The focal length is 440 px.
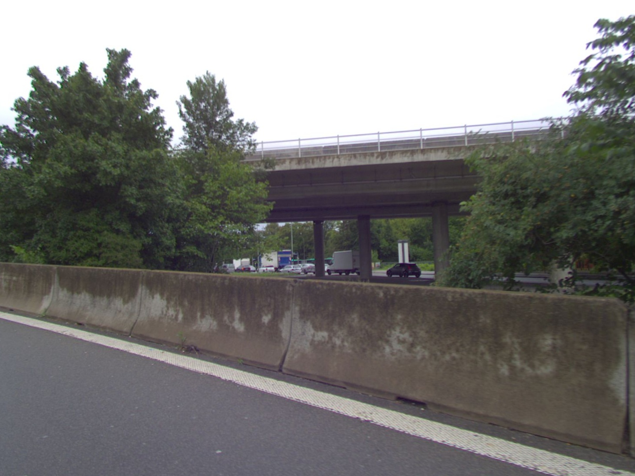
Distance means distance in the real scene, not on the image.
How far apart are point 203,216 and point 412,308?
10702mm

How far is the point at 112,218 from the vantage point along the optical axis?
456 inches

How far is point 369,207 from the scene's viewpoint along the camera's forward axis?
119 ft

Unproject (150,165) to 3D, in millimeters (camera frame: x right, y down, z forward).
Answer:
(-4385, -1866, 11139)

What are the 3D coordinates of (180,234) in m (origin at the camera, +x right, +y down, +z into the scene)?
(-5.12, -0.14, 15.99)

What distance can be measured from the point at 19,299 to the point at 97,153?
3.88 m

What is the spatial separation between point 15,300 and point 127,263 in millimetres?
2744

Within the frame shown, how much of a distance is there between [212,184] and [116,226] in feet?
18.4

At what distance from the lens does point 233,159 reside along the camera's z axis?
1693 cm

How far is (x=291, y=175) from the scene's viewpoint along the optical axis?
2690 cm

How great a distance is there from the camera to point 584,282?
5902 millimetres

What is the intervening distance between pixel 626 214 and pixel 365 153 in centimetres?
2176

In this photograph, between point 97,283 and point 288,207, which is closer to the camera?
point 97,283

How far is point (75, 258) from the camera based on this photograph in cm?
1109

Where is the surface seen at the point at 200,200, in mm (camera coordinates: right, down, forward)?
(-4282, -1313, 15668)

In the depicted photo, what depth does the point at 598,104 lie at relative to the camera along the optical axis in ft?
16.4

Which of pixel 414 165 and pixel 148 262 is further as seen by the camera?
pixel 414 165

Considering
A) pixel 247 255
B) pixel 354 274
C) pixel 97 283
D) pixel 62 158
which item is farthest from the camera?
pixel 354 274

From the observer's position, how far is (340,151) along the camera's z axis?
88.7 feet

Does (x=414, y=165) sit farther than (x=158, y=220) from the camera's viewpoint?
Yes

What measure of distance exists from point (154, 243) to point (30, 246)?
133 inches

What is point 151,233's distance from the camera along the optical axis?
51.1 feet

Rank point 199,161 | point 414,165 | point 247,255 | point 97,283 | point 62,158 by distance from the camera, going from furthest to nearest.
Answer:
point 414,165 > point 247,255 > point 199,161 > point 62,158 > point 97,283
